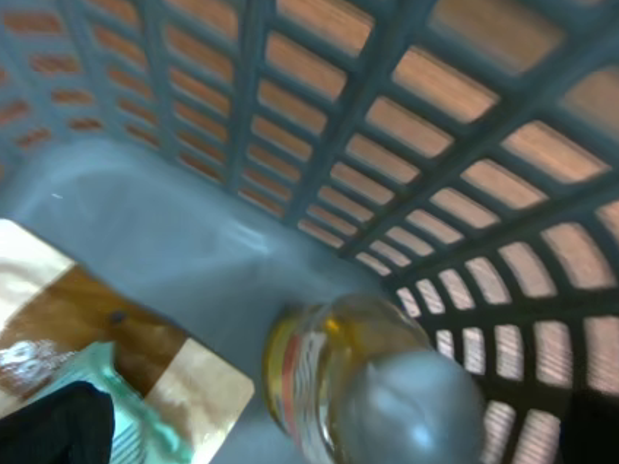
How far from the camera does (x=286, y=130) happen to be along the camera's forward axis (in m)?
0.177

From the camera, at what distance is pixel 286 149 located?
0.618ft

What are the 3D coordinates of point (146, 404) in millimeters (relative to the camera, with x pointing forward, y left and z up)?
(221, 75, -80)

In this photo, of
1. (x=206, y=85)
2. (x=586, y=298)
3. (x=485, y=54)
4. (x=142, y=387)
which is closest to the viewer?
(x=485, y=54)

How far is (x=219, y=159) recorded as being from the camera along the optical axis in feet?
0.739

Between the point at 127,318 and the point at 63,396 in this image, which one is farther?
the point at 127,318

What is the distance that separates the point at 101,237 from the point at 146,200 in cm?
3.0

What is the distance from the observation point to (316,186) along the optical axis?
7.94 inches

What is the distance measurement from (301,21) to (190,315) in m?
0.171

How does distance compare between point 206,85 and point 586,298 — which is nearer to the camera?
point 586,298

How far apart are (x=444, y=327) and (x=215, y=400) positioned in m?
0.121

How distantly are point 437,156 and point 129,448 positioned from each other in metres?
0.178

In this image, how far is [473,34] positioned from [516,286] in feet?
0.327

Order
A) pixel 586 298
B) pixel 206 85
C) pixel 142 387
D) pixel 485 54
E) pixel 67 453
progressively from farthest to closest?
pixel 142 387
pixel 206 85
pixel 586 298
pixel 485 54
pixel 67 453

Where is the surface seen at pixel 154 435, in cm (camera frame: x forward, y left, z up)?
(21.6, 7.0, -9.3)

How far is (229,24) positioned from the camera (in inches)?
5.58

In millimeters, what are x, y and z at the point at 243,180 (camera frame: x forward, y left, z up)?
(232, 32, 25)

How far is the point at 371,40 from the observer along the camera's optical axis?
0.120 meters

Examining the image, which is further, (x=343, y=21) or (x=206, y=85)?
(x=206, y=85)

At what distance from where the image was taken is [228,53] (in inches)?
6.07

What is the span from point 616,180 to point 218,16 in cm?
11.9

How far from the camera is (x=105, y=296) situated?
0.789 feet

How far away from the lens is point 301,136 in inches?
6.87
